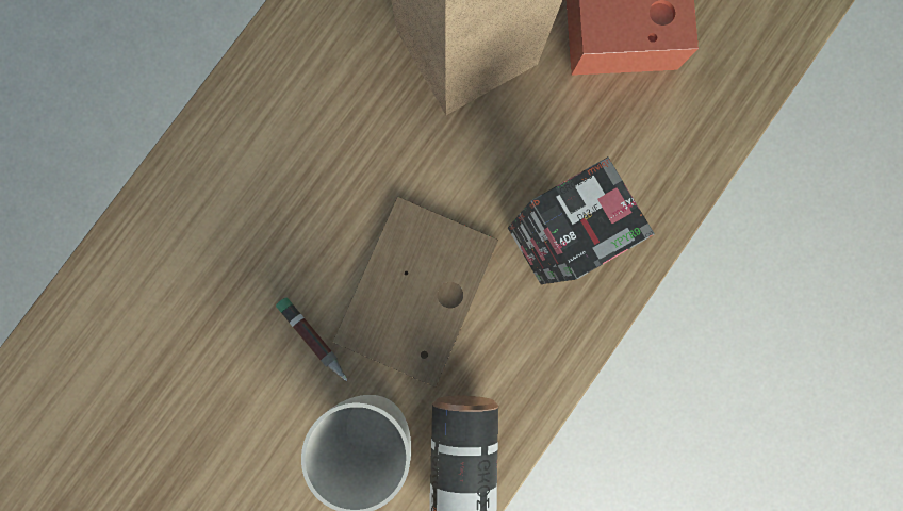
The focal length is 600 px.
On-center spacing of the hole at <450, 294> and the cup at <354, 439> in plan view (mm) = 158
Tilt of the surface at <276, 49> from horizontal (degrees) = 0
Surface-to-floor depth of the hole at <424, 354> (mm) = 6
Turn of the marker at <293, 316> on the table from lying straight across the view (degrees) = 50
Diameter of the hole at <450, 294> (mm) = 28
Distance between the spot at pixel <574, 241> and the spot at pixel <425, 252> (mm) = 210
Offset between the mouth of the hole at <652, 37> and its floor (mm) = 6
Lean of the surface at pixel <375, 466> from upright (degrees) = 10
